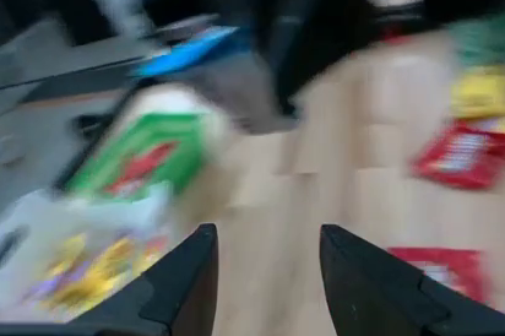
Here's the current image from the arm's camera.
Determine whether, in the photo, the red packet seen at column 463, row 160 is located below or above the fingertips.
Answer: above
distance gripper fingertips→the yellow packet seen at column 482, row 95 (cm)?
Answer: 40.6 cm
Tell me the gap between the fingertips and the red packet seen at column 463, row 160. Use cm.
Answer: 32.6 cm
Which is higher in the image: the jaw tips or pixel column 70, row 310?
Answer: the jaw tips
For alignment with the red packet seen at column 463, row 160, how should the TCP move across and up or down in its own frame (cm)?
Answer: 20.1 cm right, 5.8 cm down
